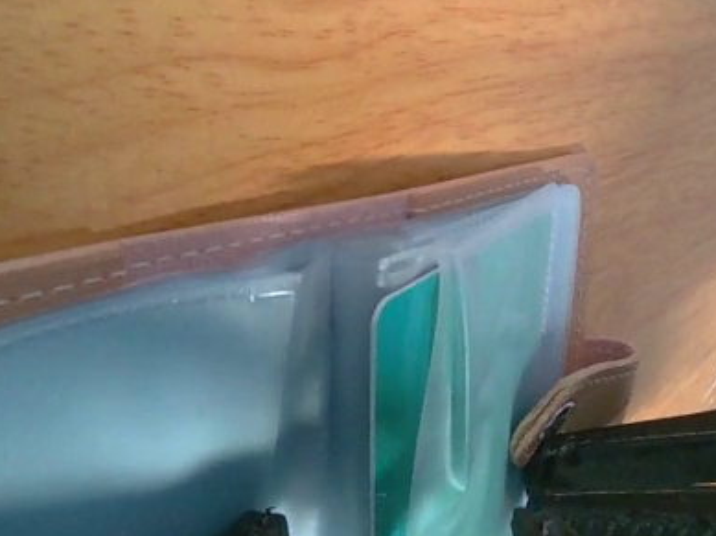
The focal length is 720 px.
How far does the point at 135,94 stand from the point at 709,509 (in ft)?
0.339

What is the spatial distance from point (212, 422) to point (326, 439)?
0.021 meters

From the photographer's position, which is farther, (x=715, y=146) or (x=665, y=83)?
(x=715, y=146)

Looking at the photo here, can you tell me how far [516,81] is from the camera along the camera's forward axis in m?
0.121

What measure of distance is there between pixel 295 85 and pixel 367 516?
61 millimetres

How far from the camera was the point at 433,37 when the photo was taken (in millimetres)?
104

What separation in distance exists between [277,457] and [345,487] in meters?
0.015

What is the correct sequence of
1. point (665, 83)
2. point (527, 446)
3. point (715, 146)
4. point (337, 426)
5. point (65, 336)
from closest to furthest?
point (65, 336) < point (337, 426) < point (527, 446) < point (665, 83) < point (715, 146)

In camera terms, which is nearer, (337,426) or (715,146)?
(337,426)

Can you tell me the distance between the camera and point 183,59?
0.254ft

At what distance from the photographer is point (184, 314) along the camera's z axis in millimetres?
78

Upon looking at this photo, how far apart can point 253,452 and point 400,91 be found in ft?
0.173

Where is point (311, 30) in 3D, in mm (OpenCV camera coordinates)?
(-5, -29, 88)

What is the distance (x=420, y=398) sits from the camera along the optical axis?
108 mm

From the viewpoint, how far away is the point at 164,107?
0.252 ft

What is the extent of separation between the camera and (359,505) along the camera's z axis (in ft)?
0.339

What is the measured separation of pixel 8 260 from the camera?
0.069m

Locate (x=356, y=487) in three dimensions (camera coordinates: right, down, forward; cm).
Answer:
(0.0, 3.1, 10.2)

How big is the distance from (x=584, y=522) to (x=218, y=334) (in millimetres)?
75

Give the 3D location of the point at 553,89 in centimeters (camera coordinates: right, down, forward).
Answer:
(3.5, -3.2, 12.9)

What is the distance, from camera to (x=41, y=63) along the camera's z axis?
6.8cm

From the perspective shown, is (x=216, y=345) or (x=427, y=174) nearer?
(x=216, y=345)

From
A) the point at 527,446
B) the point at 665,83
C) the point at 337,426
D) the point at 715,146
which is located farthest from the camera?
the point at 715,146
